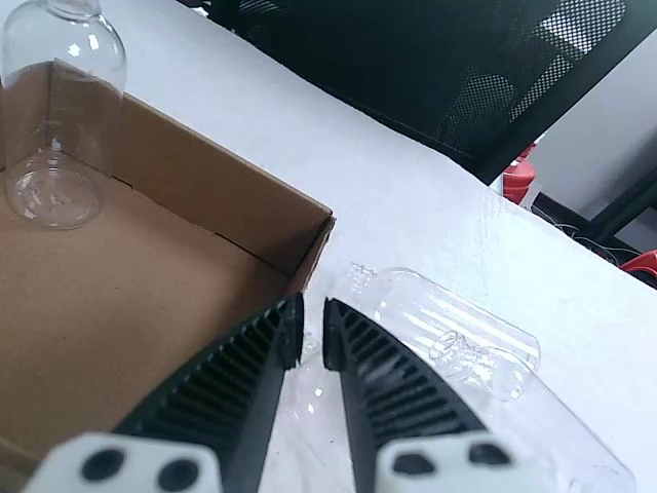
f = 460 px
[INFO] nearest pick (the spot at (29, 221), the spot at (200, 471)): spot at (200, 471)
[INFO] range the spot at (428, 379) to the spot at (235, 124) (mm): 282
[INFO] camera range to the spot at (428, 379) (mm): 99
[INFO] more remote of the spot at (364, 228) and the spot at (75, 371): spot at (364, 228)
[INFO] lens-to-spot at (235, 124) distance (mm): 337
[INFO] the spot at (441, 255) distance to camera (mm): 349
